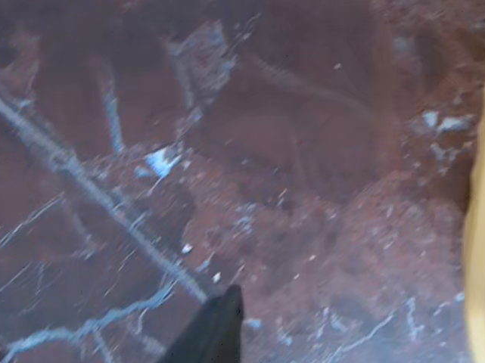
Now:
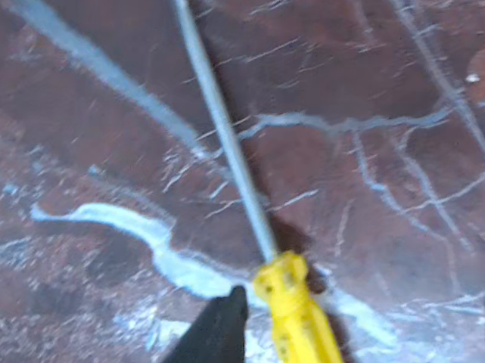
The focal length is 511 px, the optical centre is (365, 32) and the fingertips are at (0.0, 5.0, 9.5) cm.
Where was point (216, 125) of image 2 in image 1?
out of view
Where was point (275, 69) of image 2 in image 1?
[14, 299]
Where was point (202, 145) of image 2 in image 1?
out of view
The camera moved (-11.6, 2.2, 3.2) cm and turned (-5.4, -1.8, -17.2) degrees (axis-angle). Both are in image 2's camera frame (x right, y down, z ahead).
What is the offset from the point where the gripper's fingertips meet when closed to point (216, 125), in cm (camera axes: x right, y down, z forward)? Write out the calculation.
Same point in image 1: out of view, so can't triangulate
Depth: about 17.0 cm
Right of the camera: about -4.9 cm
Down from the camera: about 2.9 cm
Offset = (right, down, depth) - fingertips = (-4.9, 2.9, 17.0) - (0.0, 5.0, 9.5) = (-4.9, -2.1, 7.5) cm
Between the fingers? no
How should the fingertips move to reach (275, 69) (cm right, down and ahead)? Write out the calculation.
Same point in image 1: (14, 299)
Lens distortion: small
With the camera's turn undone = (14, 299) rotated by (5.4, 1.8, 17.2) degrees = (-4, 131)
Parallax in x = -4 - 275 = -279 px
Pixels from centre = -4 - 365 = -369 px
Depth = (focal length * move right - pixels from centre * move ahead) / parallax = (511 * (-11.6) - (-369) * 3.2) / (-279) = (-5927.6 - (-1180.8)) / (-279) = -4746.8 / (-279) = 17.0 cm
Right of the camera = (x - centre x) * depth / focal length = (275 - 365) * 17.0 / 511 = -3.0 cm
Down from the camera = (y - centre y) * depth / focal length = (69 - 32) * 17.0 / 511 = 1.2 cm
Offset = (right, down, depth) - fingertips = (-3.0, 1.2, 17.0) - (0.0, 5.0, 9.5) = (-3.0, -3.8, 7.5) cm
Between the fingers? no
